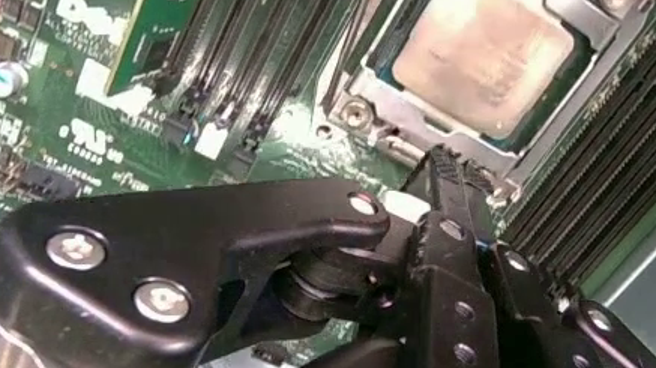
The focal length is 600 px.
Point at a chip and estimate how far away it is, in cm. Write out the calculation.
Location: (485, 50)
Edges: (427, 8), (546, 87)
Span in the image = √((546 − 427)² + (87 − 8)²) = 143 px
Physical span ≈ 4.3 cm
Distance = focal length × physical span ÷ span in the image = 600 × 4.3 ÷ 143 = 18.0 cm
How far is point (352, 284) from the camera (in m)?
0.110
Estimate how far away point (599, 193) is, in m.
0.206
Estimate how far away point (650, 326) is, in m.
0.198
